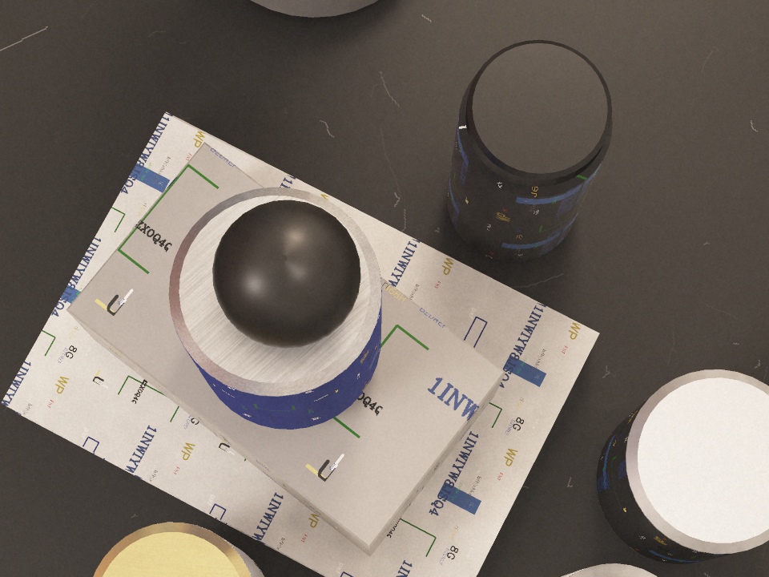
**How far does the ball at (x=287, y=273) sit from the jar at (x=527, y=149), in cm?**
They're about 16.0 cm apart.

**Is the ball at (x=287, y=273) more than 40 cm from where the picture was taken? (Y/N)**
Y

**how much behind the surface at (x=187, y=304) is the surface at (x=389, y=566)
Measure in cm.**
16.8 cm.

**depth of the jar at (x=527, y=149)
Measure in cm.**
I'd estimate 71.1 cm.

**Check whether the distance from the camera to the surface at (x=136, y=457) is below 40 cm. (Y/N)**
N

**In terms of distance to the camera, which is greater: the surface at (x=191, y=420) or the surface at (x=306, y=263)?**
Probably the surface at (x=191, y=420).

